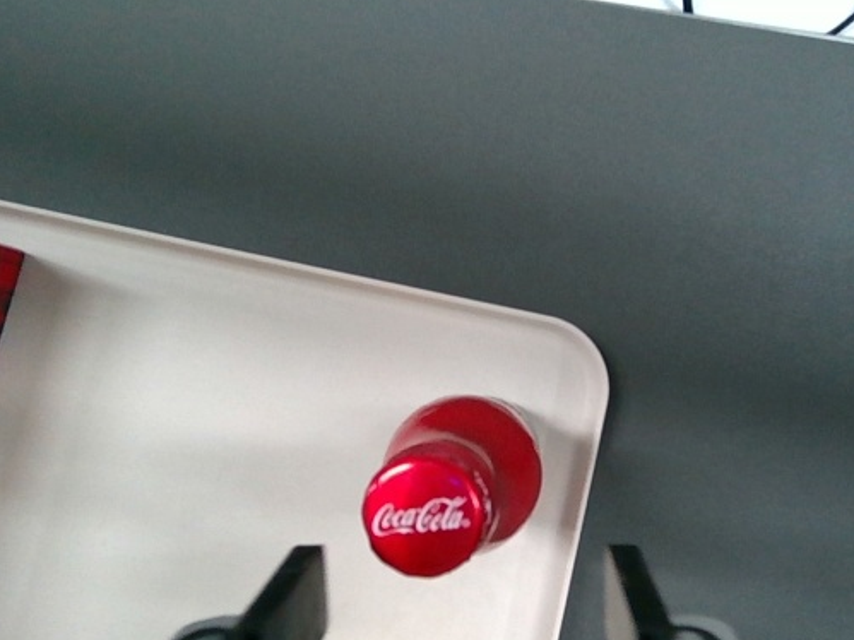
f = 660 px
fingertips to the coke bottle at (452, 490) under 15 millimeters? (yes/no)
no
